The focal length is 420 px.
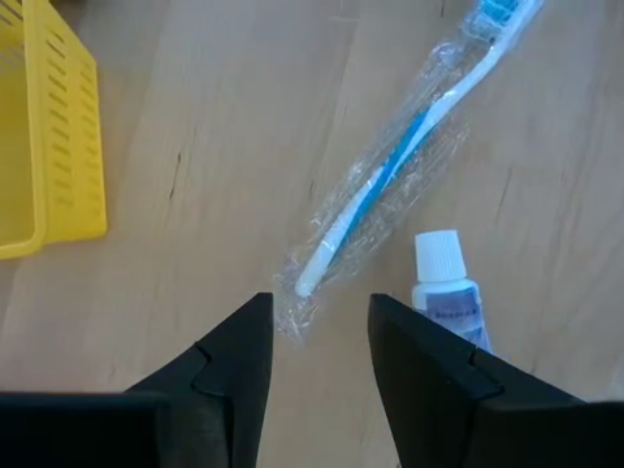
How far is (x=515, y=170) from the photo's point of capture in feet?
0.56

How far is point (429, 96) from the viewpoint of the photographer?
177 millimetres

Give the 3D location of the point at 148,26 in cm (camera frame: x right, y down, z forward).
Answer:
(-7.9, -10.1, 19.8)

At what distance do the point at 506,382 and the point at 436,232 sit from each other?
10.8 cm

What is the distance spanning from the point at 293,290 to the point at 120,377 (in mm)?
91

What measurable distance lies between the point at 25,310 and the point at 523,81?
24.7 cm

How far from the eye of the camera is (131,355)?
0.19 m

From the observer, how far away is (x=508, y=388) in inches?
2.46

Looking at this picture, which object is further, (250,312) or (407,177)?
(407,177)

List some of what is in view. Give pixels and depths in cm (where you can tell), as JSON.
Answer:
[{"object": "white mini tube", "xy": [449, 281], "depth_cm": 16.4}, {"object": "clear-wrapped blue toothbrush", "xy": [389, 169]}]

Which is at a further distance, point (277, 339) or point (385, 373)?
point (277, 339)

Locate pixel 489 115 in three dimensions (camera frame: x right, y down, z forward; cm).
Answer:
(7.0, -4.7, 17.3)

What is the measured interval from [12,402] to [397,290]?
0.15 m

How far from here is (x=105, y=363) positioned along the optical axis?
7.40 inches

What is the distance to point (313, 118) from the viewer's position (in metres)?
0.18

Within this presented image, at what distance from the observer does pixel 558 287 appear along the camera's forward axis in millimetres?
164

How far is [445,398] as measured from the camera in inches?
2.67
